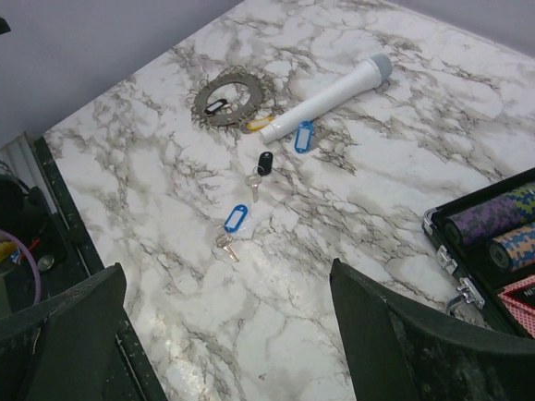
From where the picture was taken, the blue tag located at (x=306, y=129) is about 55.4 centimeters away.
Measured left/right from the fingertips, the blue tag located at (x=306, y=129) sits 10.7 centimeters to the right.
